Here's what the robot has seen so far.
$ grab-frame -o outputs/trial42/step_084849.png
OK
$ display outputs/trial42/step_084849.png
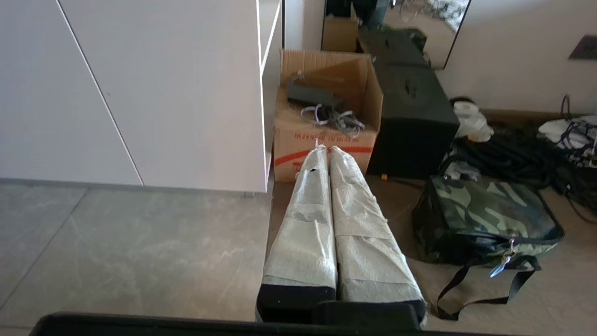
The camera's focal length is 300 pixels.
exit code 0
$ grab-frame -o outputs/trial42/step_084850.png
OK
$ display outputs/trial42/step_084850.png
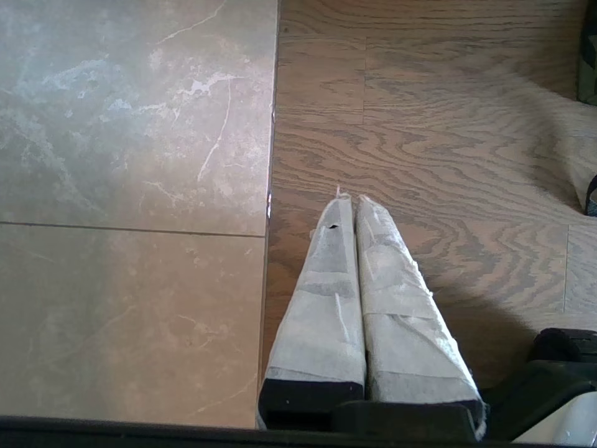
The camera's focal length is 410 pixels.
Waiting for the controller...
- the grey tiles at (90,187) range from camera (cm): 59
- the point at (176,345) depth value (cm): 58
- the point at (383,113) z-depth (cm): 58
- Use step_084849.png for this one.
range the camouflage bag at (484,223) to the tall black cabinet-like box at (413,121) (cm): 35
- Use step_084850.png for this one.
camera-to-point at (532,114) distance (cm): 57
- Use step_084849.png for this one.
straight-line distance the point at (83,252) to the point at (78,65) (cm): 51
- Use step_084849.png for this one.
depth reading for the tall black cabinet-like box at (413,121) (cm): 91
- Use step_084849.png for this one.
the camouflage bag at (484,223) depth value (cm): 74
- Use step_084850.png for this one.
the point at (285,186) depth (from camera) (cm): 58
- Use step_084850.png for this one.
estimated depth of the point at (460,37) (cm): 57
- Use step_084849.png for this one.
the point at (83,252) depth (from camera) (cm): 82
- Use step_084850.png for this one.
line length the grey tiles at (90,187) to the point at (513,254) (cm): 62
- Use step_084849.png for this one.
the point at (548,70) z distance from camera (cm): 120
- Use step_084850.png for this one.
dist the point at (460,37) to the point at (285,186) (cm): 33
